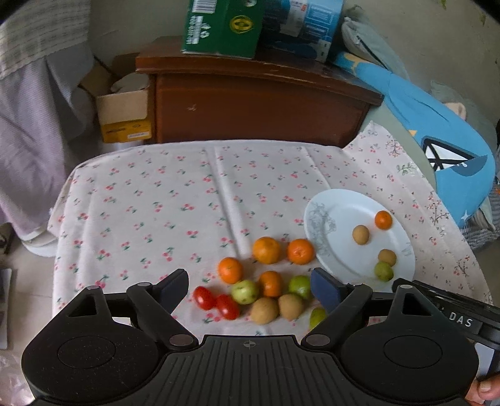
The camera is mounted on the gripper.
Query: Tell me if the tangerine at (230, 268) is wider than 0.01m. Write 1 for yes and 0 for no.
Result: 1
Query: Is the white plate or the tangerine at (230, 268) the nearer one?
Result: The tangerine
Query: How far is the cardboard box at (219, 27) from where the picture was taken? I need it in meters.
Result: Around 0.263m
